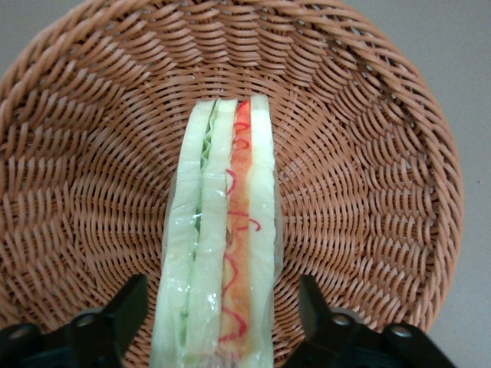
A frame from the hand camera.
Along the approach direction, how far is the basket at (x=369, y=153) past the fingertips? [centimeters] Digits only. 5.1
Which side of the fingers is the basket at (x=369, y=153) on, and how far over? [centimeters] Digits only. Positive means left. -9.6
